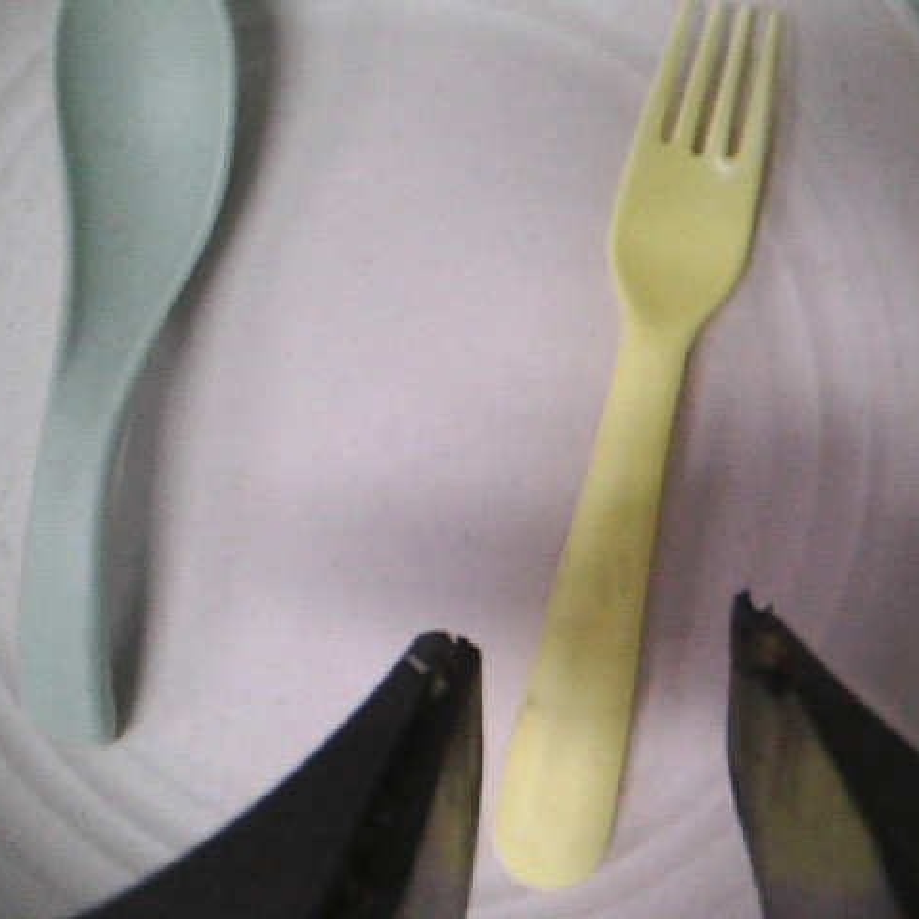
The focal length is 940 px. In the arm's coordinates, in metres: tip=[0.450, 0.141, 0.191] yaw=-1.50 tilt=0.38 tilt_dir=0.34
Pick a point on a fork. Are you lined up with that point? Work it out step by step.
Fork: at (692, 180)
Spot straight below the gripper: (635, 617)
Gap right in the image ≈ 0.012 m
Gap up in the image ≈ 0.077 m
Image right, in the arm's axes = (cos(yaw), sin(yaw)) = (cos(-1.50), sin(-1.50)) = (0.071, -0.997)
Image up, in the arm's axes = (-sin(yaw), cos(yaw)) = (0.997, 0.071)
Move = gap right · image right + gap up · image up = 0.012 · (0.071, -0.997) + 0.077 · (0.997, 0.071) = (0.078, -0.006) m
Goal = tip + move = (0.450, 0.141) + (0.078, -0.006) = (0.528, 0.135) m
Distance to move = √(0.078² + (-0.006)²) = 0.078 m
Lined up (within 0.02 m)? 0.078 ≥ 0.02, so no
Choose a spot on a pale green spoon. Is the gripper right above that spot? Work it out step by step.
Pale green spoon: at (142, 66)
Spot straight below the gripper: (635, 617)
Gap right in the image ≈ -0.081 m
Gap up in the image ≈ 0.098 m
Image right, in the arm's axes = (cos(yaw), sin(yaw)) = (cos(-1.50), sin(-1.50)) = (0.071, -0.997)
Image up, in the arm's axes = (-sin(yaw), cos(yaw)) = (0.997, 0.071)
Move = gap right · image right + gap up · image up = -0.081 · (0.071, -0.997) + 0.098 · (0.997, 0.071) = (0.092, 0.088) m
Goal = tip + move = (0.450, 0.141) + (0.092, 0.088) = (0.542, 0.229) m
Distance to move = √(0.092² + 0.088²) = 0.127 m
Lined up (within 0.02 m)? 0.127 ≥ 0.02, so no
